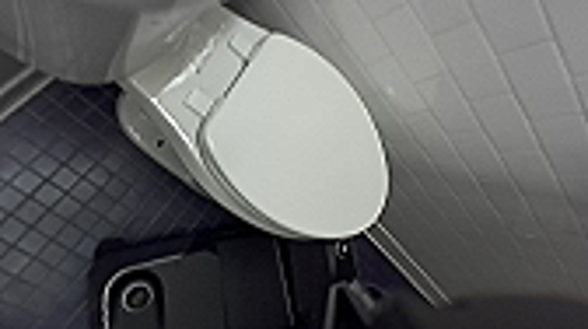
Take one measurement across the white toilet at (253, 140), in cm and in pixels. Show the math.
True size: about 34.9 cm
Endpoints: (217, 198), (310, 53)
Apparent size = sqrt((310 - 217)^2 + (198 - 53)^2) = 172 px
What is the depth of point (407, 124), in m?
0.753
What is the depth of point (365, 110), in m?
0.741
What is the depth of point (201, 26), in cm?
57.3
